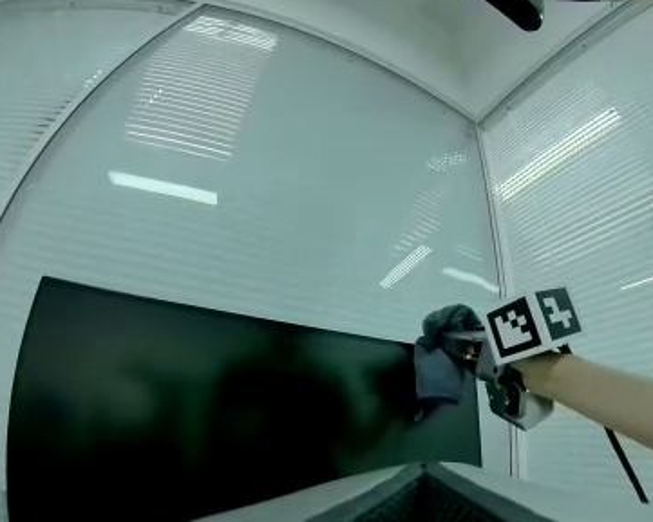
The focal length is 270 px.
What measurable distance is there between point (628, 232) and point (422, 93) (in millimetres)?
1016

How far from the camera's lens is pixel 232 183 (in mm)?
632

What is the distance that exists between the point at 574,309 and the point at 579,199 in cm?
61.9

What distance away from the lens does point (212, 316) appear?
0.314 meters

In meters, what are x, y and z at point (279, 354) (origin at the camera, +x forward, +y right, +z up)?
(0.313, -0.058, -0.105)

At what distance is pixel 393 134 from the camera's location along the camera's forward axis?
89.8 centimetres

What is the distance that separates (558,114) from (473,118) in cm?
48.4

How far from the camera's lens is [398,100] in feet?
3.341

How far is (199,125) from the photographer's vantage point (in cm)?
68.0

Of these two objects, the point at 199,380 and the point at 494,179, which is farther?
the point at 494,179

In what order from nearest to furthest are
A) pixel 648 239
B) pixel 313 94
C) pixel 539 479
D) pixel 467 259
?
pixel 648 239 → pixel 539 479 → pixel 467 259 → pixel 313 94

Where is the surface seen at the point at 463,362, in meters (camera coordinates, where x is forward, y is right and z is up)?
(0.320, 0.183, -0.135)

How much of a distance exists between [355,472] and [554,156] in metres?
1.025

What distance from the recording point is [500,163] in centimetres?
95.0

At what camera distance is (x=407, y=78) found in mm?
1117

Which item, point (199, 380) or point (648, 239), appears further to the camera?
point (648, 239)

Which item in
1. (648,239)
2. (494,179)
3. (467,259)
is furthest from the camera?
(494,179)

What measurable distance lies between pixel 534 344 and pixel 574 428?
50.1cm

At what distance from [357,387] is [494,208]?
89.4 centimetres

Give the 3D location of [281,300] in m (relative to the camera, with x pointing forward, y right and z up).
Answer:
(0.544, -0.089, -0.075)

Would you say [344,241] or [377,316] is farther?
[344,241]

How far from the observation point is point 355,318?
0.568m

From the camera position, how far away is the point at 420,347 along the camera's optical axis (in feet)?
1.211
